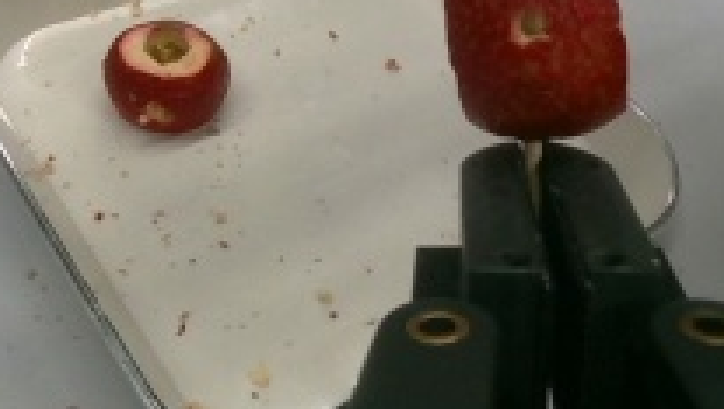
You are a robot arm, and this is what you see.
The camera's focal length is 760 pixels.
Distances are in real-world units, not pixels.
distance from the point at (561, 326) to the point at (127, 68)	14 centimetres
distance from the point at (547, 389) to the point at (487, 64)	4 centimetres
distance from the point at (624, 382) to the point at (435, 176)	14 centimetres
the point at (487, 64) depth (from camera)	8 centimetres
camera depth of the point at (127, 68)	19 centimetres
